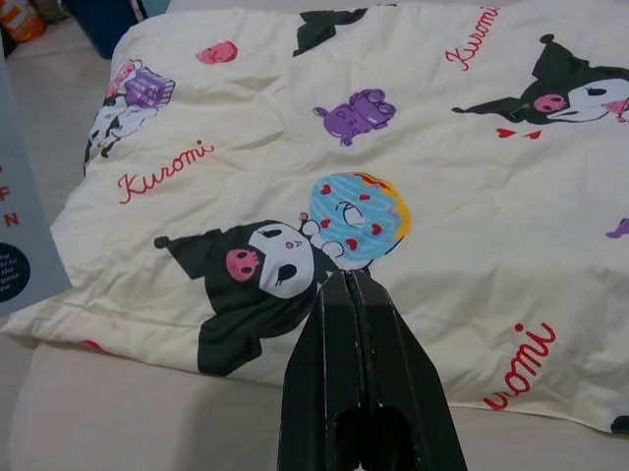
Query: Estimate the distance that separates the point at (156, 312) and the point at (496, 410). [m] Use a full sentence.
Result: Going straight from the point at (156, 312) to the point at (496, 410) covers 0.352 m.
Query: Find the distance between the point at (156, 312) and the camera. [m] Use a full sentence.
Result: Seen from the camera, the point at (156, 312) lies at a depth of 0.443 m.
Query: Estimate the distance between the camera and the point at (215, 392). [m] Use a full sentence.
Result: From the lens, the point at (215, 392) is about 0.406 m away.
